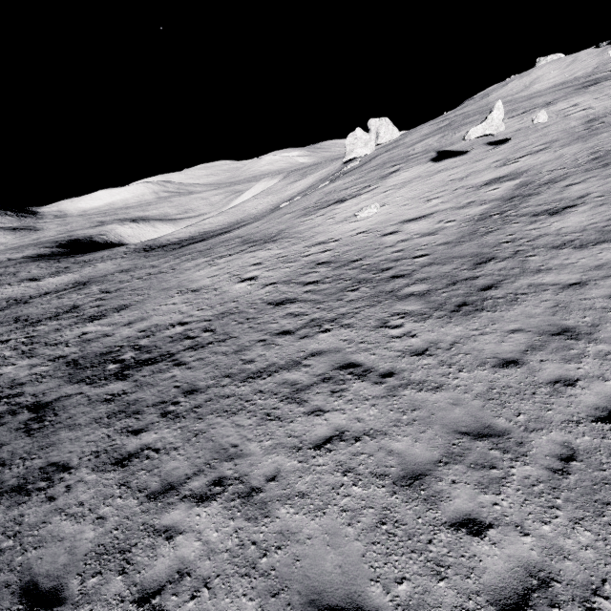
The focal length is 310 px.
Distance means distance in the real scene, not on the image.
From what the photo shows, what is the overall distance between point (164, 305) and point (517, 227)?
2126 cm

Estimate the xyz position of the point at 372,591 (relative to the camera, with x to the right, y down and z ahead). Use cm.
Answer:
(103, 439, 469)

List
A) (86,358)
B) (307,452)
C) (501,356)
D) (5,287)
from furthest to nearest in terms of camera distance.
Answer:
1. (5,287)
2. (86,358)
3. (501,356)
4. (307,452)

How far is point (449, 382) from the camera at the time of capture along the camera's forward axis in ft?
26.1

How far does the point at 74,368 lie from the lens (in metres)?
15.5

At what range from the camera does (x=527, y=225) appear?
14.0 metres

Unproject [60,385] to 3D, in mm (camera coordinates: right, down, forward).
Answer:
(-11310, 3682, 14109)

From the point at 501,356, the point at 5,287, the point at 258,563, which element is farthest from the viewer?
the point at 5,287

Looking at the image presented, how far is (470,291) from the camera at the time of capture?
11.2 meters

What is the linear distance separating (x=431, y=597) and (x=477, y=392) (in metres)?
4.34

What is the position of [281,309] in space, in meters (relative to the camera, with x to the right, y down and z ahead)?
(-1.19, 0.21, 14.95)

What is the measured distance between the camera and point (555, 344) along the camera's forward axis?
7965 millimetres

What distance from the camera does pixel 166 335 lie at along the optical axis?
1623cm

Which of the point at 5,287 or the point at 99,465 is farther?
the point at 5,287

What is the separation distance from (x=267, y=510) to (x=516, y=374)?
6.59 m

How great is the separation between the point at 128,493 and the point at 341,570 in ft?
18.4

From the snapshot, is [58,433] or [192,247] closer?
[58,433]

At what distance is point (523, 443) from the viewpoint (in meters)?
6.04

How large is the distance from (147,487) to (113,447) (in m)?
2.55

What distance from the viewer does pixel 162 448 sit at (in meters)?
8.69

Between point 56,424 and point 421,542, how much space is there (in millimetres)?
12678

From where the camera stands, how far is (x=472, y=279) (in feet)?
39.2

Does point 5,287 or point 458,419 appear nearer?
point 458,419
